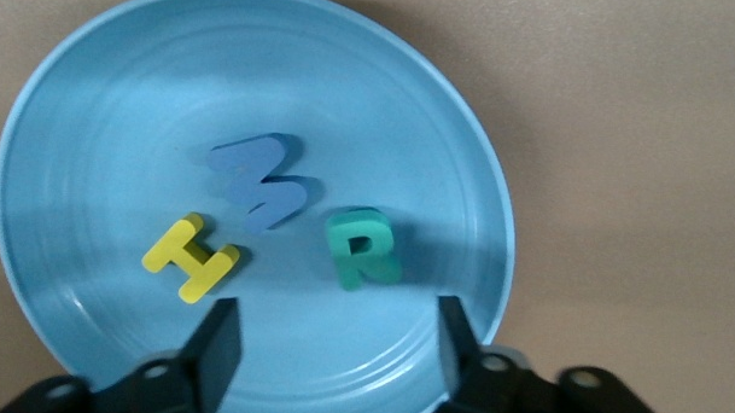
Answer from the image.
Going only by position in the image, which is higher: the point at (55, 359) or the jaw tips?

The jaw tips.

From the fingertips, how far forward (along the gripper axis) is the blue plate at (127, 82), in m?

0.023 m.

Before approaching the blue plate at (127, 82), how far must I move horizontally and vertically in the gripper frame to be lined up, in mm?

81 mm to the left; 81 mm up.

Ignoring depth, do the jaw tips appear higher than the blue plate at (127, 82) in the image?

No.

